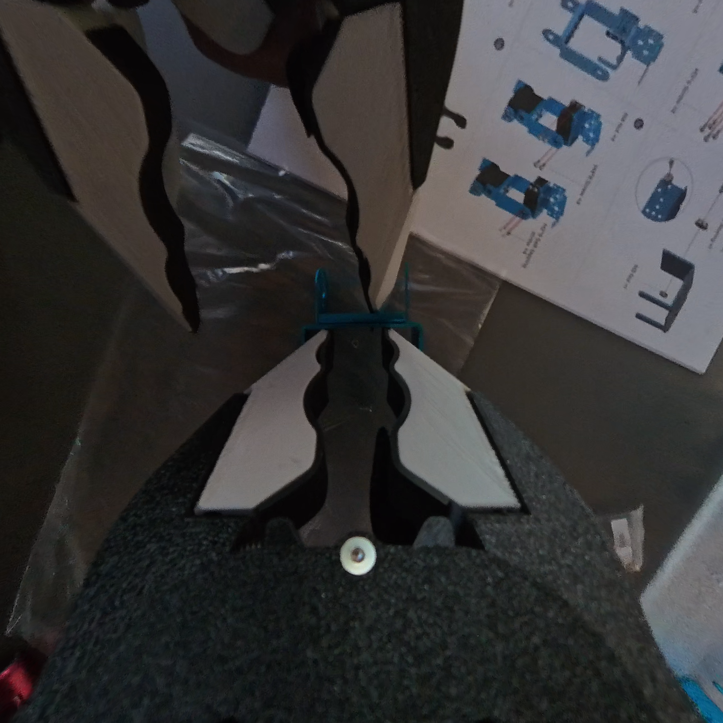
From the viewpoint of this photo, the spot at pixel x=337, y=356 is 7 inches away.
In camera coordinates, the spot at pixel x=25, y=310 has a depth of 6 inches.
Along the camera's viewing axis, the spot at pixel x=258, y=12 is 3 inches out.
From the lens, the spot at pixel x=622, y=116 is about 6 inches away.
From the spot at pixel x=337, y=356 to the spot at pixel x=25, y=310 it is 6 inches.
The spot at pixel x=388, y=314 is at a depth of 6 inches.
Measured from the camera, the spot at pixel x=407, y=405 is 4 inches away.
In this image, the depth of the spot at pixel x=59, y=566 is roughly 7 inches.
